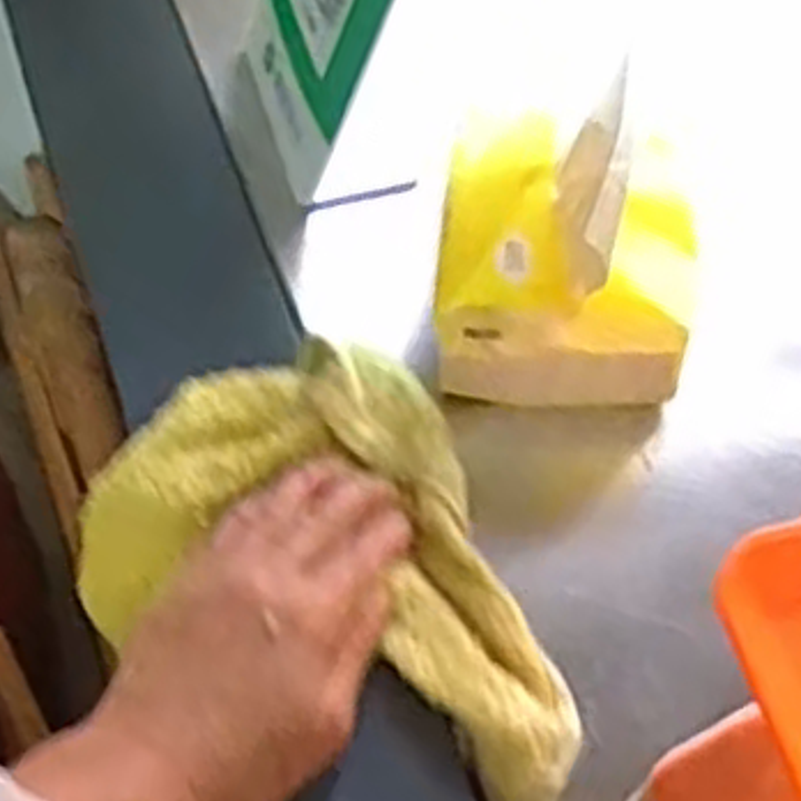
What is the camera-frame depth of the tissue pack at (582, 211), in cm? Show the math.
Edges: (624, 56), (622, 408)
Physical size across the view ~ 13.4 cm
Size in pixels = sqrt((624 - 622)**2 + (408 - 56)**2) = 352 px
Focal length ~ 1440 px
Depth = focal length * physical size / size in pixels = 1440 * 13.4 / 352 = 54.8 cm
